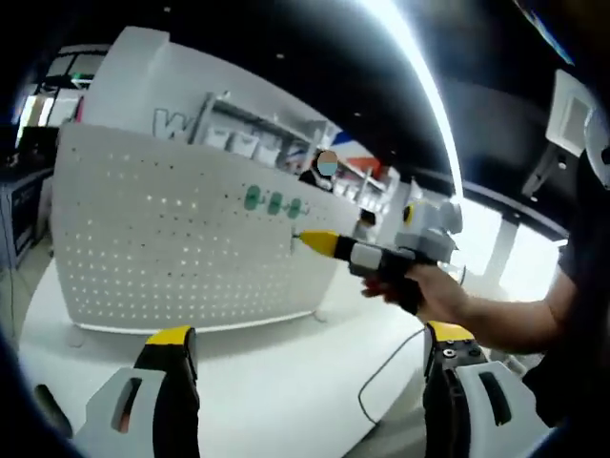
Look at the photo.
Check whether the distance from the camera to the white table at column 285, row 381 is below 700 mm. Return a boolean.
Answer:
true
From where the camera sits, does point column 291, row 404 lie nearer than point column 431, row 169? Return a boolean.
Answer:
true
What's the spatial distance between point column 165, row 172 and the pegboard mounting plate at column 161, row 249?
Answer:
approx. 123 mm
What is the depth value of the pegboard mounting plate at column 161, row 249?
Answer:
approx. 266 mm
Say the depth of point column 437, row 124.
Answer:
approx. 2459 mm
Depth reading at point column 196, row 170?
Answer:
approx. 264 mm
